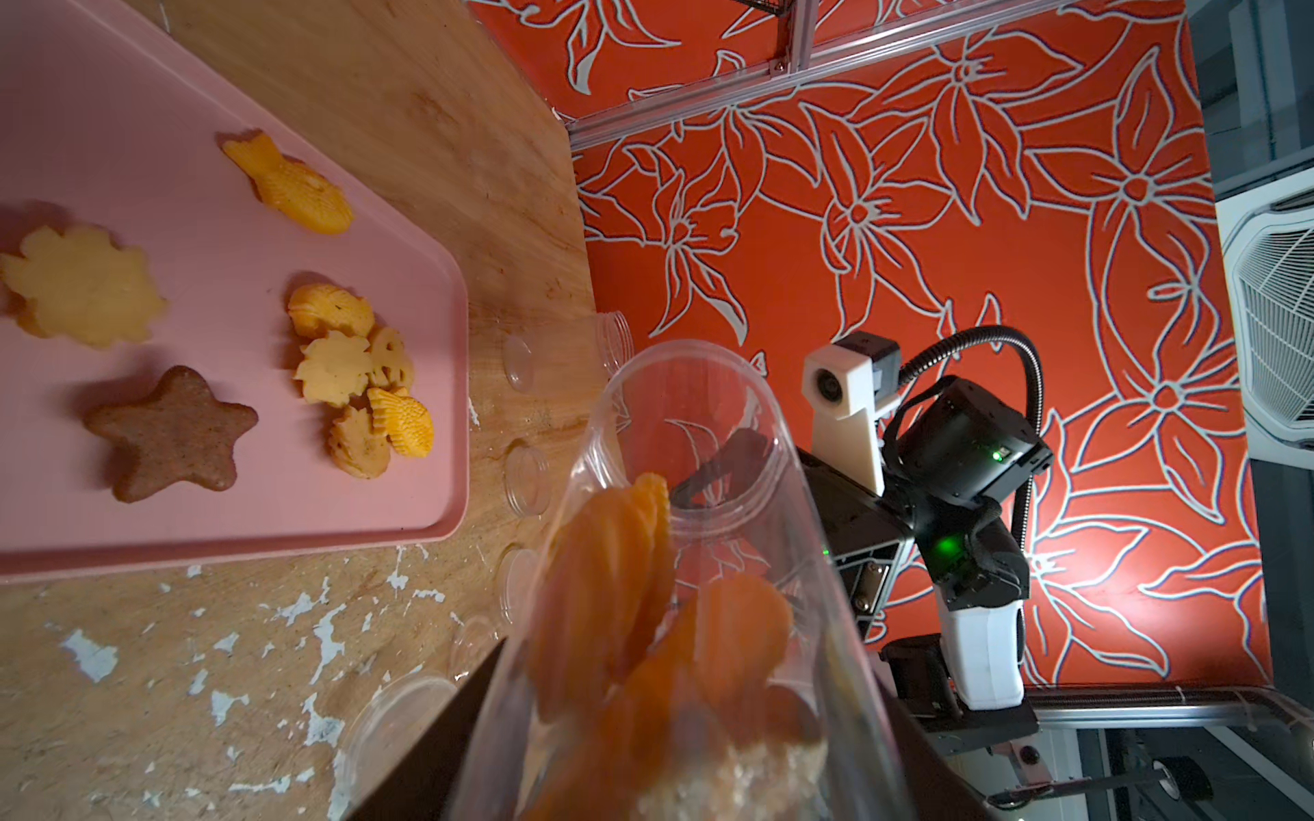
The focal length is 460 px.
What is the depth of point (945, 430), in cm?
28.9
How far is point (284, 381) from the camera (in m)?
0.25
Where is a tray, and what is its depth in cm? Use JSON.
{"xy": [202, 226], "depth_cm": 22.3}
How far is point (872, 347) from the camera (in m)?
0.27
